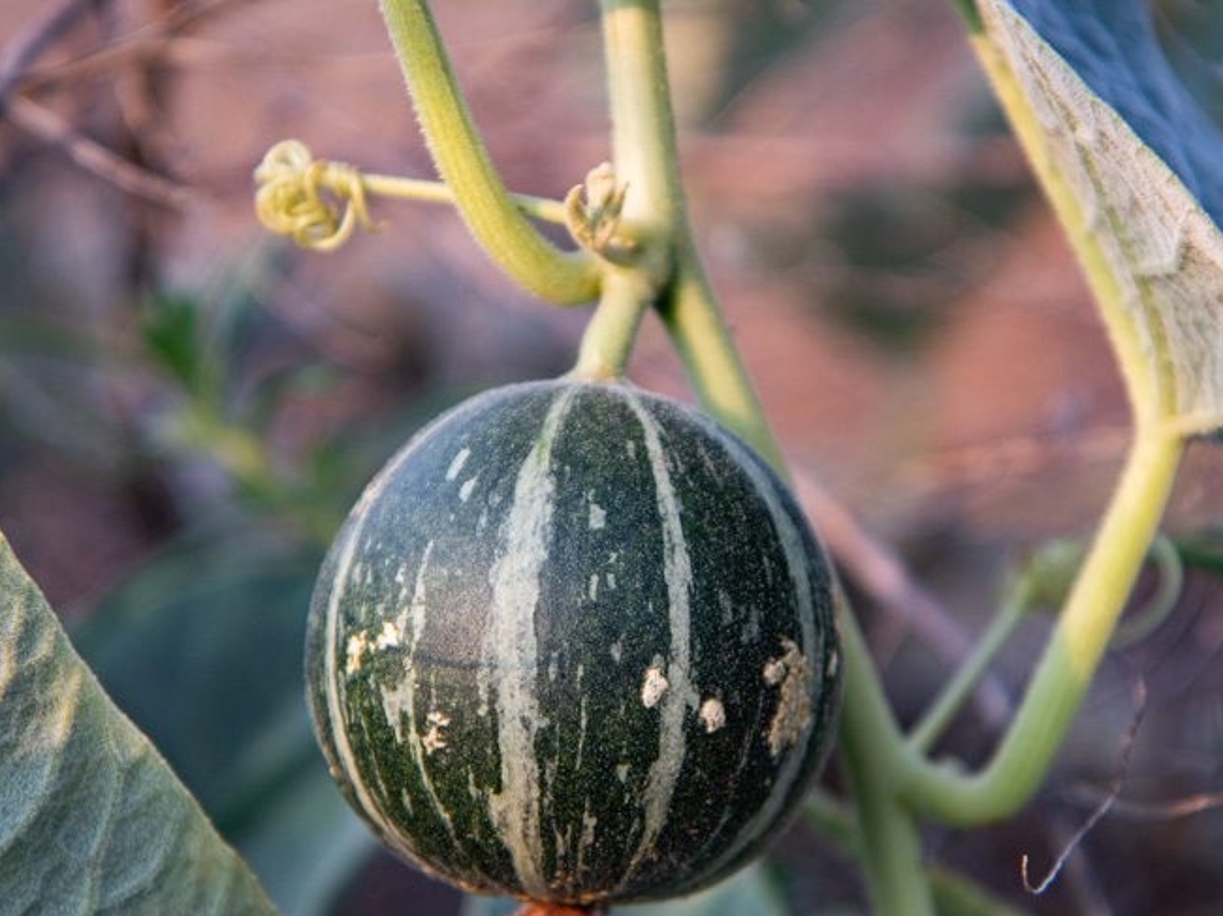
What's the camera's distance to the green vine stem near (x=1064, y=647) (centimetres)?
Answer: The camera is 29.0 centimeters from the green vine stem near (x=1064, y=647).
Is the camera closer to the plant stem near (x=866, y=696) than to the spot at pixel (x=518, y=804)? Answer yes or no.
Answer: No
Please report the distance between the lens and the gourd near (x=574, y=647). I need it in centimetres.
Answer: 23.8 centimeters, roughly.
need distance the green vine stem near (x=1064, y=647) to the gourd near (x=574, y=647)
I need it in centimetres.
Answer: Roughly 9.1 centimeters.
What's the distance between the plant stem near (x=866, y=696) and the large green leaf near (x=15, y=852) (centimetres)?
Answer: They're about 12.7 centimeters apart.
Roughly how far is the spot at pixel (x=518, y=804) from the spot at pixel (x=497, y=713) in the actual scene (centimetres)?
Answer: approx 1.2 centimeters
